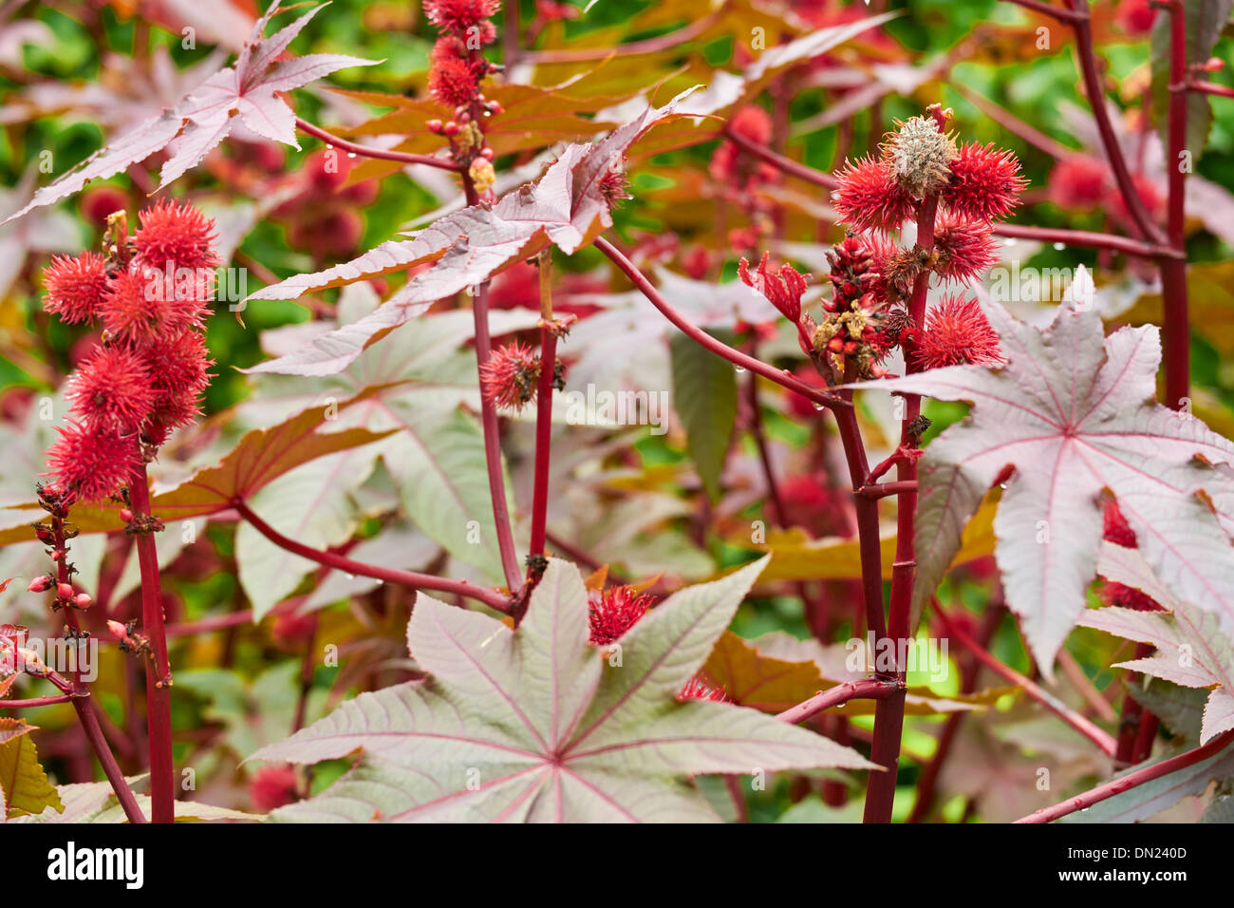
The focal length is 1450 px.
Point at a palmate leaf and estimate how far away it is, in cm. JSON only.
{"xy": [551, 718], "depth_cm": 42.1}
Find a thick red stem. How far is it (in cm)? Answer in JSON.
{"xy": [156, 662], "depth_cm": 43.2}
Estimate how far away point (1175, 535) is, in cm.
39.5
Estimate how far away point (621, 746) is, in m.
0.41
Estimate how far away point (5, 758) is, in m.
0.45
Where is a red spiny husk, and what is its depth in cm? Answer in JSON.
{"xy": [176, 381], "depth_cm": 44.5}
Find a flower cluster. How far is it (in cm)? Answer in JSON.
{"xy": [132, 345], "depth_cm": 44.5}
